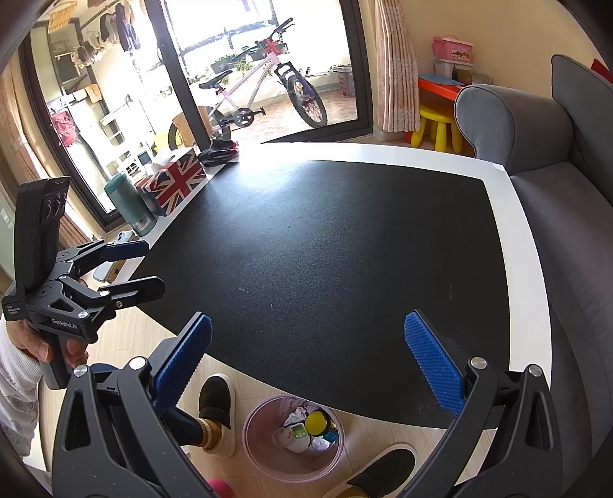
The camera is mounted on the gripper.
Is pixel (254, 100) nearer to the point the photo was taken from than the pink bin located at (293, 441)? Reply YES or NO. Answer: NO
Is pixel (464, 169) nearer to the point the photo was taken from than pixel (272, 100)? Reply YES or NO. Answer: YES
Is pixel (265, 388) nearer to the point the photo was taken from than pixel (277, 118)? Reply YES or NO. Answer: YES
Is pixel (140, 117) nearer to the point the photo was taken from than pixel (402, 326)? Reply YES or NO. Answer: NO
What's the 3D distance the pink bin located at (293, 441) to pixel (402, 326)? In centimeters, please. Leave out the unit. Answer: 50.3
